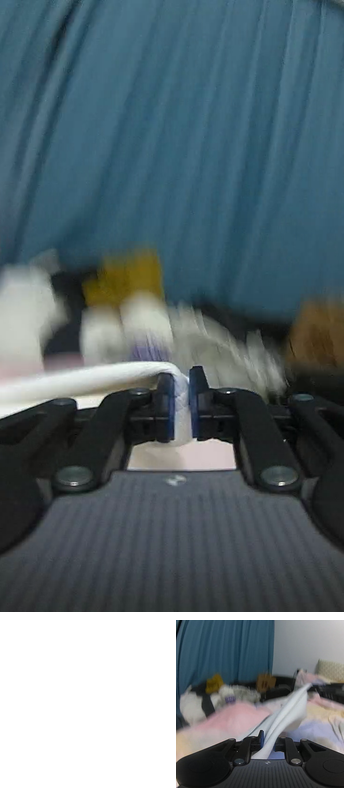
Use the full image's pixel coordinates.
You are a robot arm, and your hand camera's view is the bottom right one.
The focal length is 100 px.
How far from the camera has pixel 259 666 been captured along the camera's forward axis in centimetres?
169.4

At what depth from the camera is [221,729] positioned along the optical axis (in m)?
0.337

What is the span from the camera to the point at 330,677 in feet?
3.401

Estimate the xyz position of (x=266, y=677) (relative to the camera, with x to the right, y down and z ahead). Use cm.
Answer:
(10.3, -42.9, 152.1)

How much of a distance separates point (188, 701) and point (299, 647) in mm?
1760

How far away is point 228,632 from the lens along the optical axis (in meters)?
1.140

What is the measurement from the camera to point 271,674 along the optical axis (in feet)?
6.238

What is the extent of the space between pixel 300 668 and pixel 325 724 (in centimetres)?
130.1

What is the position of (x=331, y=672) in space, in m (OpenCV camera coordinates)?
(0.971, -0.464, 1.009)

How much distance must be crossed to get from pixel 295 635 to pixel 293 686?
1010 mm

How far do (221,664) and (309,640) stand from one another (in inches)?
56.52

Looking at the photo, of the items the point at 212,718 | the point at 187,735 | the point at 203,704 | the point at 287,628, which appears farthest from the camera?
the point at 287,628

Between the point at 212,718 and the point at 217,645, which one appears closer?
the point at 212,718

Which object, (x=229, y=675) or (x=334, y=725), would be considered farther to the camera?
(x=229, y=675)

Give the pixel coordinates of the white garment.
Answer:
(287, 713)

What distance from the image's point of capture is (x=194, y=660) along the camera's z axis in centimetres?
97.8

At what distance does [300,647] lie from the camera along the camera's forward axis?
1.336 meters

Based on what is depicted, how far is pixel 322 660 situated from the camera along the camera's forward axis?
3.608 ft
